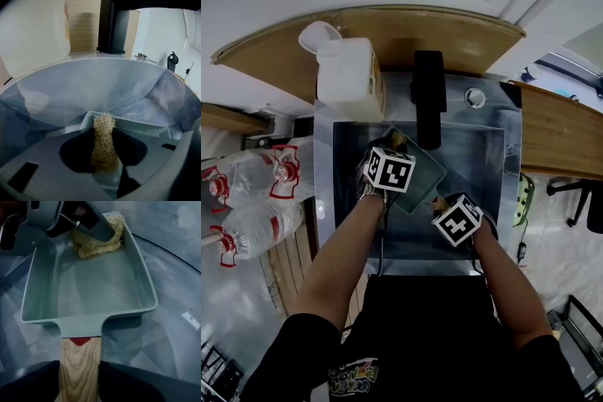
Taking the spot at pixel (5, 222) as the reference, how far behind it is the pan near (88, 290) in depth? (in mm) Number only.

85

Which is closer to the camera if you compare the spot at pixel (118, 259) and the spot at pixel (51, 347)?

spot at pixel (51, 347)

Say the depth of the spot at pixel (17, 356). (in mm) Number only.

132

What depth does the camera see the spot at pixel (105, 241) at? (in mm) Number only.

175

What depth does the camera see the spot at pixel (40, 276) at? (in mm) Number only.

173

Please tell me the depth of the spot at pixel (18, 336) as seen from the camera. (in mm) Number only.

147

